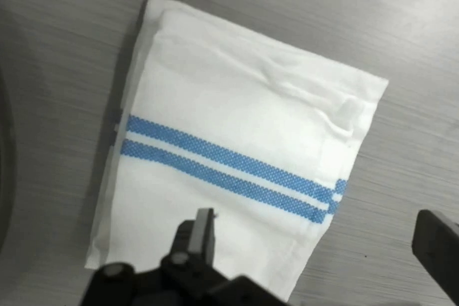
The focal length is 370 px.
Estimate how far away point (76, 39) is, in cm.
21.2
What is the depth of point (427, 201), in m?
0.29
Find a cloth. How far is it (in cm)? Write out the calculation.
Location: (243, 100)
Edge pixels: (118, 131), (343, 194)
Size in pixels = sqrt((343 - 118)^2 + (194 - 131)^2) = 234 px
Real size ≈ 15.3 cm
Distance from the camera = focal length * real size / size in pixels = 370 * 15.3 / 234 = 24.2 cm
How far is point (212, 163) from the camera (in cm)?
23.3
